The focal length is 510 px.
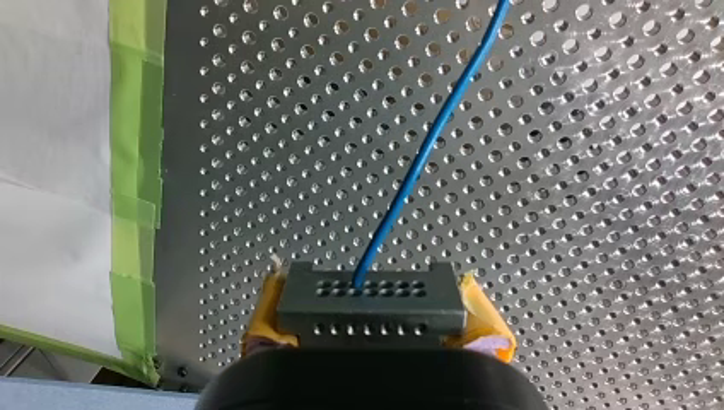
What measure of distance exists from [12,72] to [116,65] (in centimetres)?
9.8

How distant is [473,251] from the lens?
1.325ft

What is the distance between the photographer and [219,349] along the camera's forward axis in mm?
516

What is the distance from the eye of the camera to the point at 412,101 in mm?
348

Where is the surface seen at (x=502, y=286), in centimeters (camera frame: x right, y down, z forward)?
(11.2, 5.4, 41.6)

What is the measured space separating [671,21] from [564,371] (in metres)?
0.295

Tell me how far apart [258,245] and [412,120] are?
0.566ft

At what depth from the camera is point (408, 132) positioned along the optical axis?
363mm

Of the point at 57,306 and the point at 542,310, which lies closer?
the point at 542,310

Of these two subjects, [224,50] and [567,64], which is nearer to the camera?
[567,64]

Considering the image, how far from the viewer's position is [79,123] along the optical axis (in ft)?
1.330

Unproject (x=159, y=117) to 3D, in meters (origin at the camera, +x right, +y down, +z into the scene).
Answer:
(-0.153, -0.077, 0.386)

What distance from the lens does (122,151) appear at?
16.06 inches

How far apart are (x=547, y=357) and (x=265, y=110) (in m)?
0.315

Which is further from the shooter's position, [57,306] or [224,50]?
[57,306]

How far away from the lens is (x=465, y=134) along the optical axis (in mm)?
354

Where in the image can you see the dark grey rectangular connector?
[371,301]

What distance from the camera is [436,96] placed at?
1.139 feet
